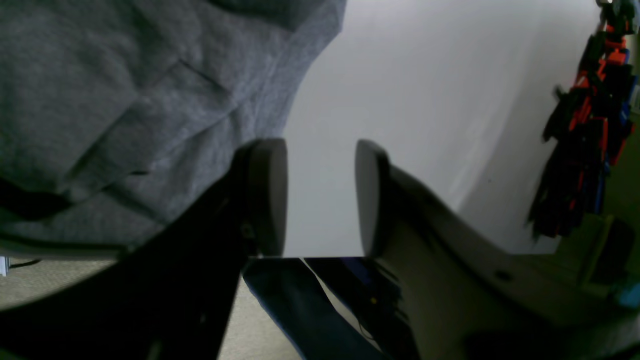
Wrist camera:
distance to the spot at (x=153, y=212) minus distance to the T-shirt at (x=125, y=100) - 1.0 inches
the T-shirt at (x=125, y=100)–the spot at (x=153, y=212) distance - 2.5 inches
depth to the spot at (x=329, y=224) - 9.9 inches
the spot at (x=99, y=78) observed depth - 5.0 inches
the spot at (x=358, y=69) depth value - 8.7 inches
